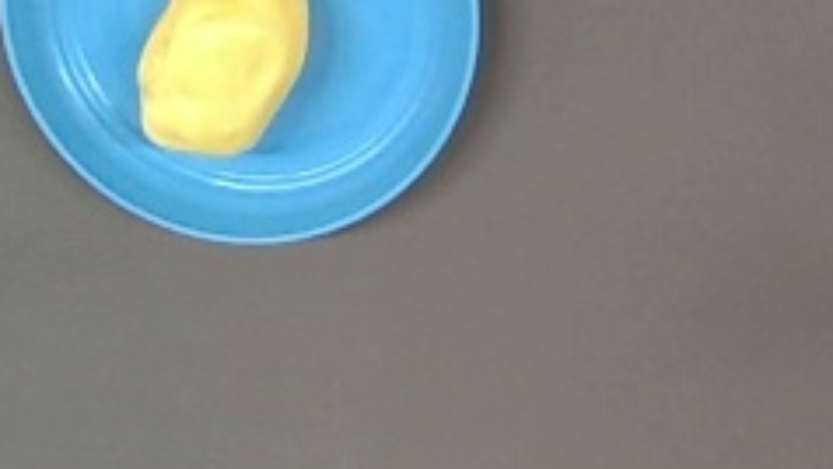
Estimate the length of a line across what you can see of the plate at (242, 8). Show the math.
Physical size ≈ 20.1 cm
Edges: (1, 8), (477, 8)
Size in the image = 477 − 1 = 476 px
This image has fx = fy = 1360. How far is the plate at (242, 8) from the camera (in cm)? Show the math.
Depth = focal length × physical size ÷ size in the image = 1360 × 20.1 ÷ 476 = 57.4 cm
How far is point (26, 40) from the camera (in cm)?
57.5
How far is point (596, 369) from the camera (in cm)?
62.8
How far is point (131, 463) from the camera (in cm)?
64.2
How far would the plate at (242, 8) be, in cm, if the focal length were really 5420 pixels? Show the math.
Depth = focal length × physical size ÷ size in the image = 5420 × 20.1 ÷ 476 = 228.9 cm
